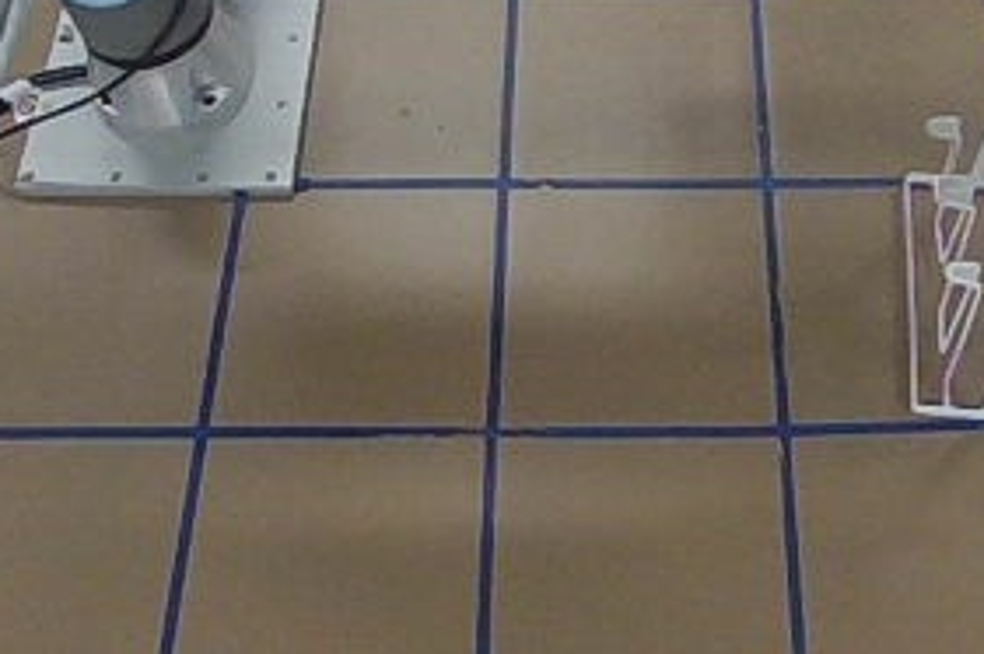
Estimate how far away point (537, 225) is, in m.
1.158
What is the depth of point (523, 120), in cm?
121.6
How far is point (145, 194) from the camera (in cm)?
117.8
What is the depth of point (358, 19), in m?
1.275
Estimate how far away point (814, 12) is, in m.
1.271
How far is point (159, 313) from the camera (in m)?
1.119
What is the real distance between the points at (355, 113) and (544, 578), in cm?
48.4
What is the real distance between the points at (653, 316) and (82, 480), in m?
0.485
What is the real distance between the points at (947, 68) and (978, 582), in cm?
49.4
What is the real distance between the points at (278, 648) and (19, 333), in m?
0.369
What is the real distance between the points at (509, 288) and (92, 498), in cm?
37.6
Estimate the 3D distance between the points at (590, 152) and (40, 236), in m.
0.497
